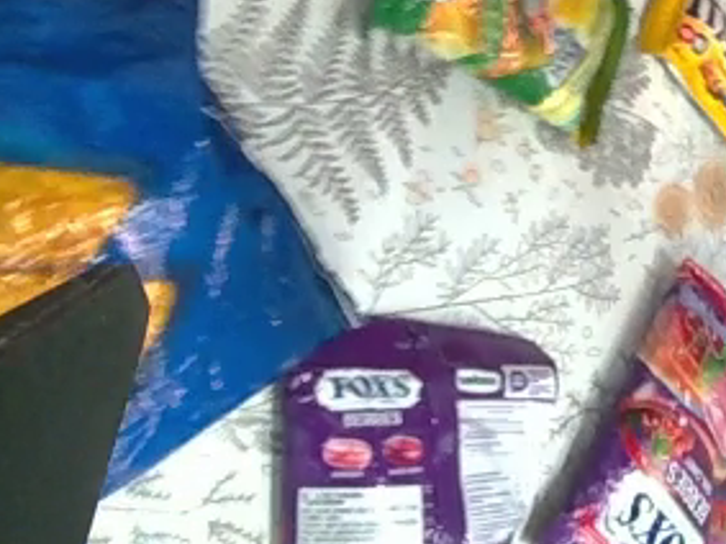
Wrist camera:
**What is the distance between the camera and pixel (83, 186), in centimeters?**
30.1 cm

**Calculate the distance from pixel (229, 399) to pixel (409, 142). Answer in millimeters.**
143 mm

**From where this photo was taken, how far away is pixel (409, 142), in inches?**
17.2 in

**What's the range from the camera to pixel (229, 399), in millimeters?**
357 mm

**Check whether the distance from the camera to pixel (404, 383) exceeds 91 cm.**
No

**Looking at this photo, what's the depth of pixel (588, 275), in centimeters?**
50.2 cm

